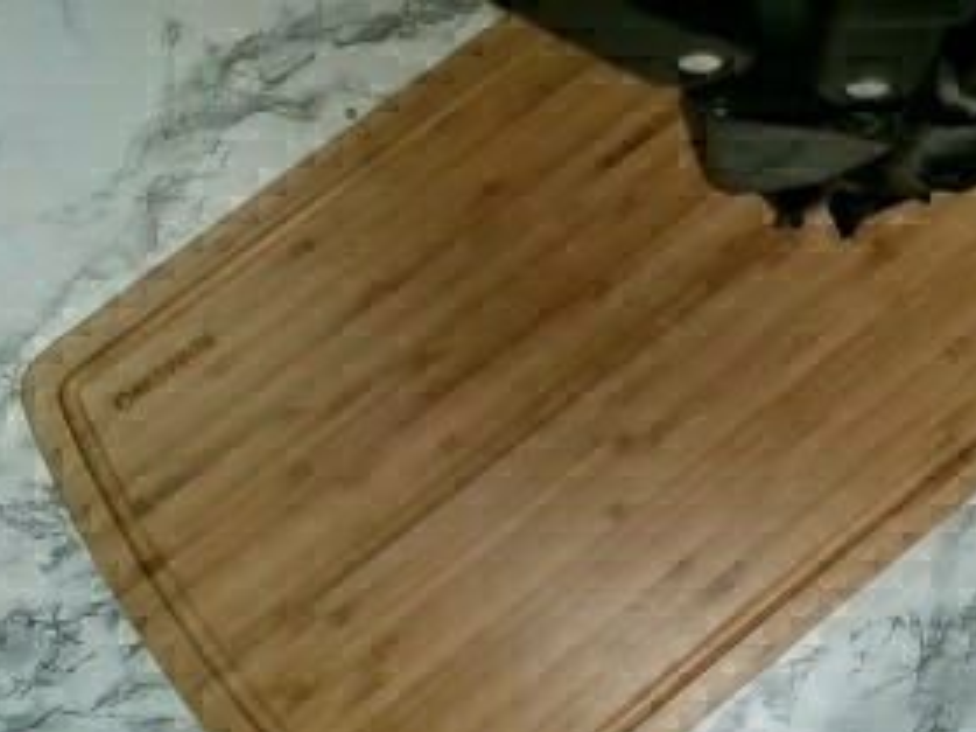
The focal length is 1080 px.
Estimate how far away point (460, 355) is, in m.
0.46
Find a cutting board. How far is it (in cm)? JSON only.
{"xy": [568, 457], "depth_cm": 45.5}
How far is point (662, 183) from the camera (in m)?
0.47
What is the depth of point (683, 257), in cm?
47.0
